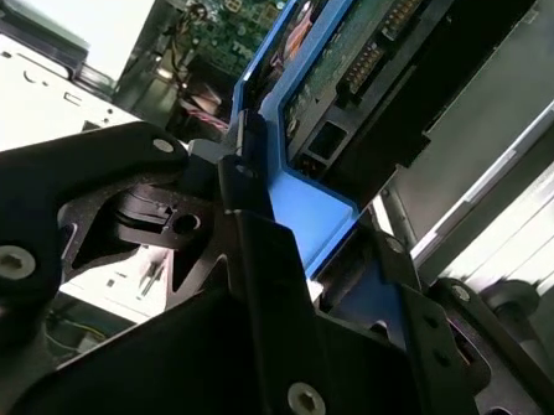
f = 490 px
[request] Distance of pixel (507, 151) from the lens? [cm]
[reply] 31.5 centimetres
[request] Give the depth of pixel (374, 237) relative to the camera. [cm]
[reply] 12.9 centimetres
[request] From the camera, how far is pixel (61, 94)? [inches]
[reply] 11.4 inches
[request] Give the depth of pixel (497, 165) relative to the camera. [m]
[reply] 0.320 metres
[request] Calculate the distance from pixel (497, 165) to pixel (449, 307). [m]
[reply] 0.232 metres
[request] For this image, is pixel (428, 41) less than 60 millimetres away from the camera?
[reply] no
